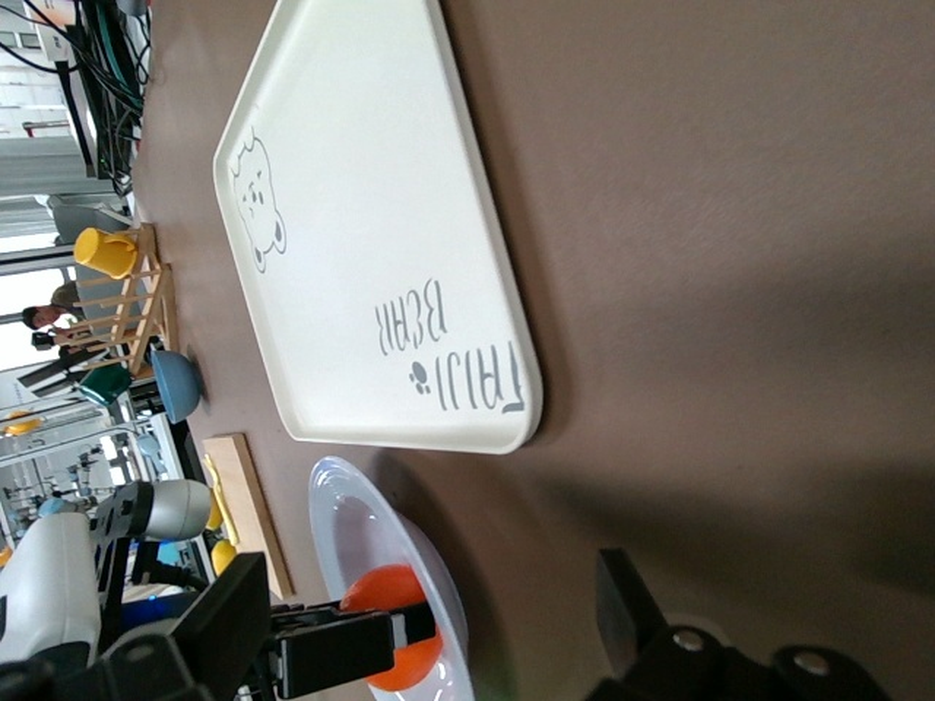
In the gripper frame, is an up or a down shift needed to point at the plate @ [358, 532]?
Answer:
Down
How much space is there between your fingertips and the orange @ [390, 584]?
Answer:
About 21.1 cm
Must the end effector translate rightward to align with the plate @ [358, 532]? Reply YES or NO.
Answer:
NO
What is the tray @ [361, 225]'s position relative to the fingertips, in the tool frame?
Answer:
Left 5.0 cm, up 11.3 cm and forward 17.5 cm
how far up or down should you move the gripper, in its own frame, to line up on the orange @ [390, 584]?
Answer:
Down 10.7 cm
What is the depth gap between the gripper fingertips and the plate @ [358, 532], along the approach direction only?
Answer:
About 24.7 cm
